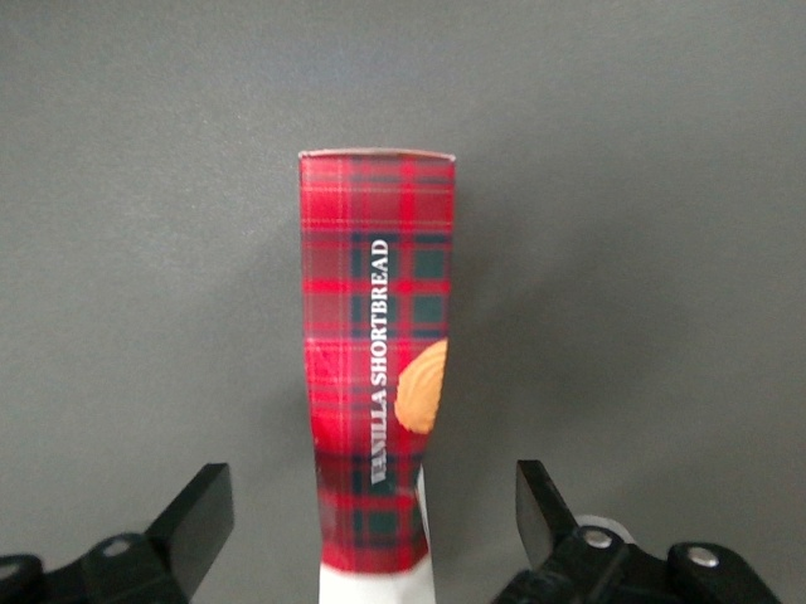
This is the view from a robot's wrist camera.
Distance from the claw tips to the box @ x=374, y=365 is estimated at 1.7 inches.
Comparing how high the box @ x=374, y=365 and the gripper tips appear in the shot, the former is higher.
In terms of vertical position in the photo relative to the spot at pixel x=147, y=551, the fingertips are further up.
